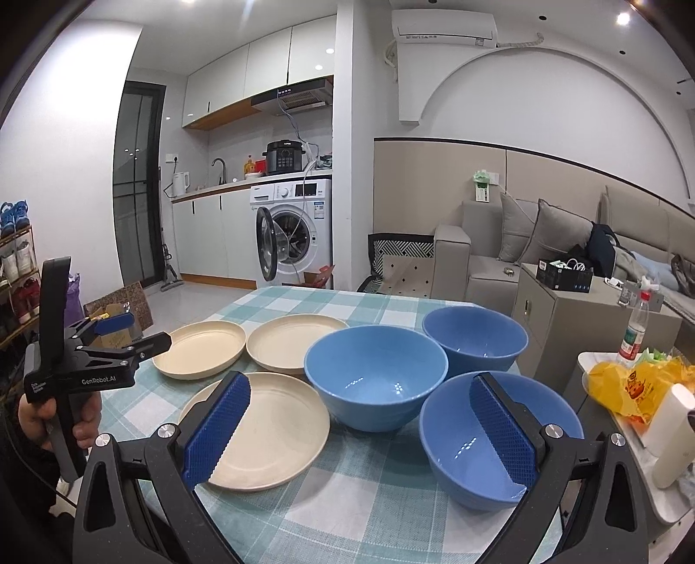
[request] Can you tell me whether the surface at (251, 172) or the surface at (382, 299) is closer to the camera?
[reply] the surface at (382, 299)
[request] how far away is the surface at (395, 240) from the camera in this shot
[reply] approximately 206.9 centimeters
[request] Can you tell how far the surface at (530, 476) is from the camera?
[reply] approximately 5.7 centimeters
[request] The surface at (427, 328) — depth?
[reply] approximately 40.3 centimeters
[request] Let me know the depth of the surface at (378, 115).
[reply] approximately 177.1 centimeters
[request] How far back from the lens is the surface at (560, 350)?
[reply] approximately 65.5 centimeters
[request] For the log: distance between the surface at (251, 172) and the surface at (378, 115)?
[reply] approximately 124.9 centimeters
